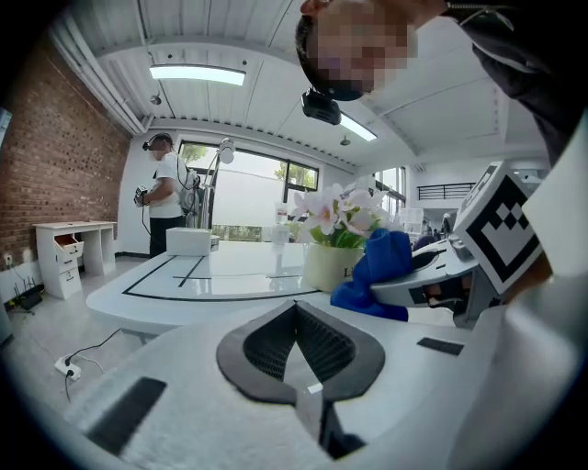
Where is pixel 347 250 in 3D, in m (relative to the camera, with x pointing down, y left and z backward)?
(0.027, -0.084, -0.209)

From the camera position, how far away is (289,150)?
119.74 inches

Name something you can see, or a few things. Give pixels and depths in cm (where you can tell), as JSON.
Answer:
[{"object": "person", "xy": [165, 193]}, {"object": "white flower pot", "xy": [324, 267], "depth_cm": 21.9}]

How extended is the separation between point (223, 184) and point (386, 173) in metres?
6.39

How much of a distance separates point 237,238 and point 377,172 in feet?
13.21

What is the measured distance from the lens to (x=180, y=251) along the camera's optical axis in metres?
0.32

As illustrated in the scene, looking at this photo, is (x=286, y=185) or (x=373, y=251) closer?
(x=373, y=251)

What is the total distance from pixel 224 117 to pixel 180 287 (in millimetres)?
3244

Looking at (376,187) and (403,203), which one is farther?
(403,203)

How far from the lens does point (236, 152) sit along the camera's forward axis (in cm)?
284.7

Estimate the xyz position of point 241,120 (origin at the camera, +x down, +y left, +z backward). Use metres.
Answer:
(-2.253, 1.056, -2.213)

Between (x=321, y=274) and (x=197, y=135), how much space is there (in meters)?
3.53

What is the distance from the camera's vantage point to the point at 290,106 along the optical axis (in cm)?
185.6

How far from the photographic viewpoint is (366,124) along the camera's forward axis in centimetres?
197.2

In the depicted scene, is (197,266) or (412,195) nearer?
(197,266)

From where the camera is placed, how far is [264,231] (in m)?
3.36

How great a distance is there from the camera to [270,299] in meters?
0.19

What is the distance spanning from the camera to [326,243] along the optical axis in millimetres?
224
